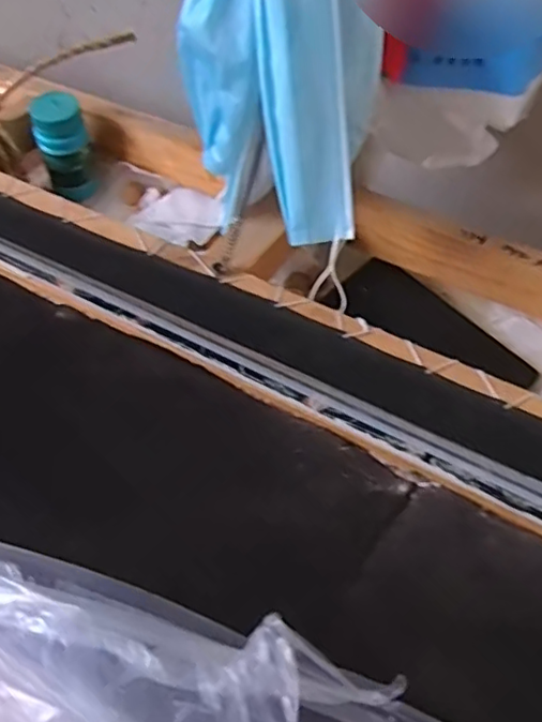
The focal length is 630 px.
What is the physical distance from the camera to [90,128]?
1.915ft

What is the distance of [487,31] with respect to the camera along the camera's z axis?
1.411 ft

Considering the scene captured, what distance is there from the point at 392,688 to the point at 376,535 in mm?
97

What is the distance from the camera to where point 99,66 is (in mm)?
695

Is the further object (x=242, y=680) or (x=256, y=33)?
(x=256, y=33)

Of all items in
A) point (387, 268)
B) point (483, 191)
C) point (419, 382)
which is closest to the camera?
point (419, 382)

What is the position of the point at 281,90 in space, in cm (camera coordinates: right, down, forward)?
(0.5, -16.3, 38.5)

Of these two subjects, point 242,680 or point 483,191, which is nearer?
point 242,680

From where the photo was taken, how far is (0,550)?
0.409m

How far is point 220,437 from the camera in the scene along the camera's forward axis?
0.549 metres

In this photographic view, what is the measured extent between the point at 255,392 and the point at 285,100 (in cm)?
20.5

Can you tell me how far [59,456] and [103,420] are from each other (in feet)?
0.160

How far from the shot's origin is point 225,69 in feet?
1.346

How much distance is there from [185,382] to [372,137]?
0.803 feet

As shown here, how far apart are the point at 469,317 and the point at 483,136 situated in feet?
0.461

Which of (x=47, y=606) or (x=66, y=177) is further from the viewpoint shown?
(x=66, y=177)

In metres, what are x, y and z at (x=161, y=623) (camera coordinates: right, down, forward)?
(-0.069, 0.165, 0.383)

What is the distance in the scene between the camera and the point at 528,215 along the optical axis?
61.7 cm

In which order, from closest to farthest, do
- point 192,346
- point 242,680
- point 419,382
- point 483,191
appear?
point 242,680, point 419,382, point 192,346, point 483,191

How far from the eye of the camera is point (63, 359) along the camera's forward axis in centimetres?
50.6

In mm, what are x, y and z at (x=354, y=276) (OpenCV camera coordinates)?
(69, -70, 537)

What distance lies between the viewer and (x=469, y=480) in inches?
17.10

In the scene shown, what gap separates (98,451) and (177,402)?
0.083 meters
